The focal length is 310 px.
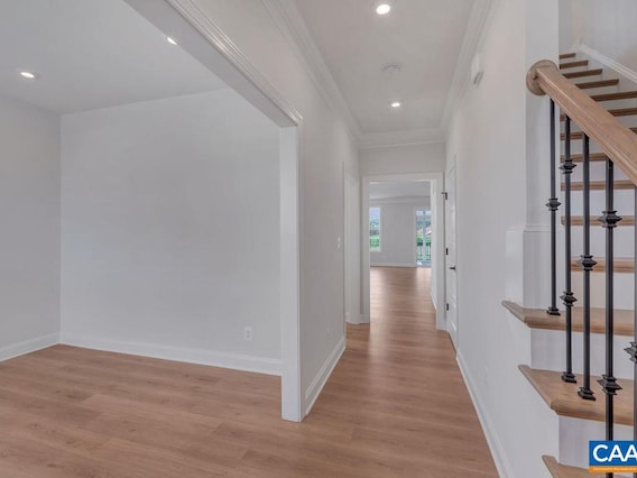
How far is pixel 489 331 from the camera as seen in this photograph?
2033 millimetres

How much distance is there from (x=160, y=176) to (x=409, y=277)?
749cm

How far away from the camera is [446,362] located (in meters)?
3.17

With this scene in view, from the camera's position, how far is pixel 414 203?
1169 cm

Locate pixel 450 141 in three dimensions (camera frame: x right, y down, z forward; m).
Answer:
(1.63, -1.21, 3.87)

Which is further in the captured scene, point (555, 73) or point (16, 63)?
point (16, 63)

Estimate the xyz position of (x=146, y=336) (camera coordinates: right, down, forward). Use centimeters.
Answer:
(-188, 105, 325)

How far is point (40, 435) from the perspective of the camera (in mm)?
1960

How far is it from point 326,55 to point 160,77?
1.55m

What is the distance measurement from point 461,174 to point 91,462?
144 inches

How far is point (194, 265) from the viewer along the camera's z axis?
3.10 meters

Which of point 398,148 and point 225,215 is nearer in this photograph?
point 225,215

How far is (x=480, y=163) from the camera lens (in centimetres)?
231

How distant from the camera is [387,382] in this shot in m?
2.74

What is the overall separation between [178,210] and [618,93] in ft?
12.4

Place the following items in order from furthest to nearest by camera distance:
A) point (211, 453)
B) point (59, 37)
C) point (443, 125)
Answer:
point (443, 125), point (59, 37), point (211, 453)

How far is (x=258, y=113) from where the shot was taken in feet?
9.60

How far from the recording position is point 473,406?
2.37m

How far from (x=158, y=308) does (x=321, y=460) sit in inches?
90.6

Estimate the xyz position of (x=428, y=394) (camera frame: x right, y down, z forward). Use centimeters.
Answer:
(90, 127, 254)

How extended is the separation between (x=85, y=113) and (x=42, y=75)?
775mm

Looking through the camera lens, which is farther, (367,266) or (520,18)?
(367,266)

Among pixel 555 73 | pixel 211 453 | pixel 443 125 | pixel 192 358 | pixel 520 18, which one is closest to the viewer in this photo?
pixel 555 73
